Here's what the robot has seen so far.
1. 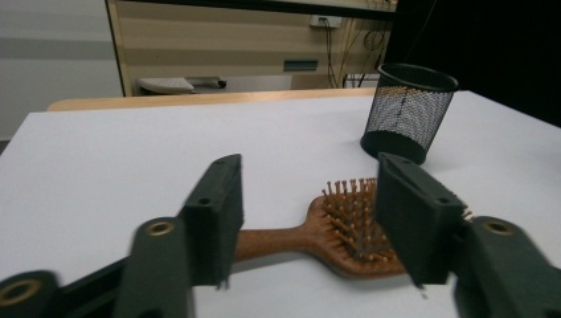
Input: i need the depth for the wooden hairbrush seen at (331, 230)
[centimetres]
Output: 21.5 cm
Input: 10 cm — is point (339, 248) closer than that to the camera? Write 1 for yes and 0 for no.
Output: 0
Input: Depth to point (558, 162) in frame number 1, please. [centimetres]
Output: 39.2 cm
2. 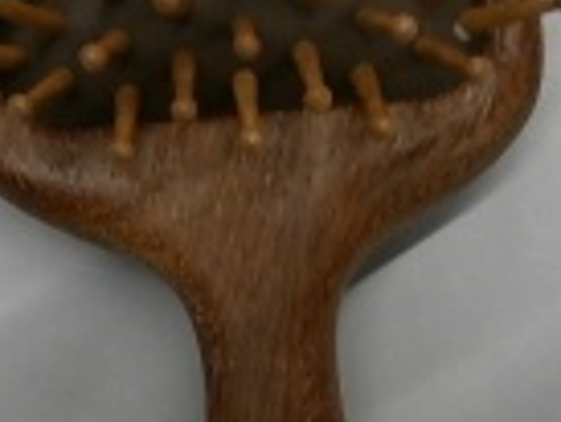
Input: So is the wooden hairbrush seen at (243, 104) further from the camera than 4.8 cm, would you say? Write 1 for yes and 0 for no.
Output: 1
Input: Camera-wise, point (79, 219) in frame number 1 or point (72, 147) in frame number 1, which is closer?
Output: point (79, 219) in frame number 1
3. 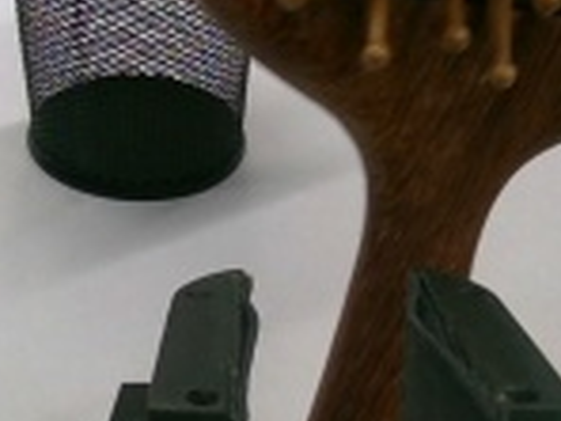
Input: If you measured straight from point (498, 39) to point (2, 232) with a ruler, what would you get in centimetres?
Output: 21.6 cm
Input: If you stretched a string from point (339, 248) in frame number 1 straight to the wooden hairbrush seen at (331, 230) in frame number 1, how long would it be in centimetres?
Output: 1.5 cm
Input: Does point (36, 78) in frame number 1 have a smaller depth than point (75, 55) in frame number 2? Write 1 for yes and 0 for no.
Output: 0
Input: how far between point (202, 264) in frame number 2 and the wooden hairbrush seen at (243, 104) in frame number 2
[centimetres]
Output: 2.1 cm
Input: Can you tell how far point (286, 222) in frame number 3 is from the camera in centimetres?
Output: 29.1 cm
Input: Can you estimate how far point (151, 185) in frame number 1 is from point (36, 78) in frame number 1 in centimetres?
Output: 125.5 cm
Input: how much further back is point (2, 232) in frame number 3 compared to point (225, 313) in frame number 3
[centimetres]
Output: 17.8 cm
